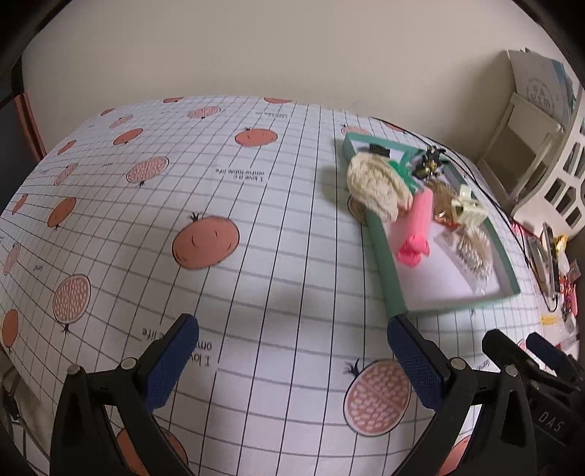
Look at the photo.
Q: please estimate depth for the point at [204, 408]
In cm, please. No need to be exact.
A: Its depth is about 13 centimetres.
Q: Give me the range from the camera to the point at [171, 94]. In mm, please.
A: Maybe 488 millimetres.
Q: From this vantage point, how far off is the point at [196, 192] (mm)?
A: Approximately 248 millimetres.
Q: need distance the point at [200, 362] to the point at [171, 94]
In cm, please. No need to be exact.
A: approx 72 centimetres
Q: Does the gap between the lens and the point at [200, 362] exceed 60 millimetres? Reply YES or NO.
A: YES.
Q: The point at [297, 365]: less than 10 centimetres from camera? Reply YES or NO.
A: NO.
